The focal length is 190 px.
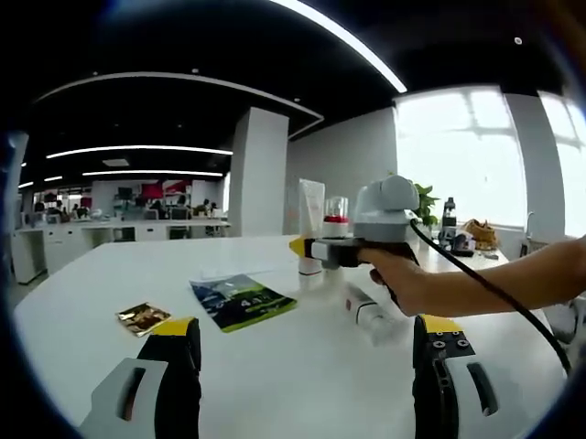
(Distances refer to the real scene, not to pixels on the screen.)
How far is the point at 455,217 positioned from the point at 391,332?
0.75m

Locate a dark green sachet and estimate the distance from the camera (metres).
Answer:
(243, 302), 0.257 metres

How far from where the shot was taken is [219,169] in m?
4.51

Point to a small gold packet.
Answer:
(144,317)

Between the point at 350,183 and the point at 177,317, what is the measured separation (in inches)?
105.18

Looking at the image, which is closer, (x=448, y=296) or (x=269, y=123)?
(x=448, y=296)

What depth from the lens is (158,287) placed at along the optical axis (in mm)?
260

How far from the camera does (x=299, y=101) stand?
2473 millimetres

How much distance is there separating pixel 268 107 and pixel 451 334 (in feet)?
10.84

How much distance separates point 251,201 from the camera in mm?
2518

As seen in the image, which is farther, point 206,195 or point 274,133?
point 206,195

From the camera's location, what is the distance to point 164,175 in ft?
12.10

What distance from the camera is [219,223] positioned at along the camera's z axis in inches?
93.41

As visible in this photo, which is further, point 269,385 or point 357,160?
point 357,160

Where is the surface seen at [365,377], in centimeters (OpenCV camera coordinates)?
(5.4, 12.6, 12.4)

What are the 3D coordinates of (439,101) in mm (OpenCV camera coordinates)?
(1779, -1657, 1604)

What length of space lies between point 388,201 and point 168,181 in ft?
16.34

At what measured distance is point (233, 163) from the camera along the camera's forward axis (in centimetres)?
271.4

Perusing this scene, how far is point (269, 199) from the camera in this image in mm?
2683
